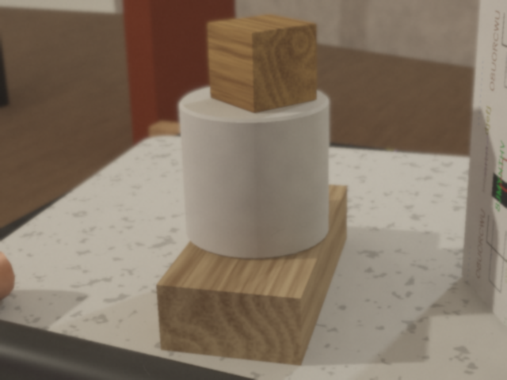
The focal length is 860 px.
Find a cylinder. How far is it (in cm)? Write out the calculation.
Position in the image: (254, 176)
Edge pixels: (253, 259), (254, 113)
Size in pixels = sqrt((254 - 253)^2 + (259 - 113)^2) = 146 px
Real size: about 6.1 cm
Depth = focal length * real size / size in pixels = 860 * 6.1 / 146 = 35.9 cm
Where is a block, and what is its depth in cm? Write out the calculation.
Position in the image: (262, 62)
Edge pixels: (209, 65), (316, 61)
Size in pixels = sqrt((316 - 209)^2 + (65 - 61)^2) = 107 px
Real size: about 4.4 cm
Depth = focal length * real size / size in pixels = 860 * 4.4 / 107 = 35.4 cm
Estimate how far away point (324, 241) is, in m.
0.37
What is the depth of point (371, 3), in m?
4.15
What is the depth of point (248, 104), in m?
0.34
